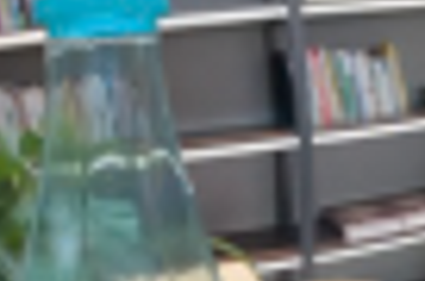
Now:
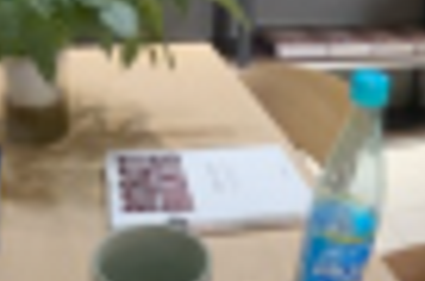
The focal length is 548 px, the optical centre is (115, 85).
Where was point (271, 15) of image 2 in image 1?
[337, 193]
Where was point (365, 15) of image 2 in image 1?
out of view
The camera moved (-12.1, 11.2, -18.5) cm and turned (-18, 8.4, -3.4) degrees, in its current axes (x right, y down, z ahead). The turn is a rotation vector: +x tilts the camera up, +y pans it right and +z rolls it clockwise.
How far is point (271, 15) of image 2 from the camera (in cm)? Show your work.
Same point in image 1: (337, 193)
Lens distortion: too large to triangulate
Depth ≈ 231.0 cm
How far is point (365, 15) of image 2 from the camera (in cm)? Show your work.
Same point in image 1: out of view, so can't triangulate
Depth ≈ 235.3 cm
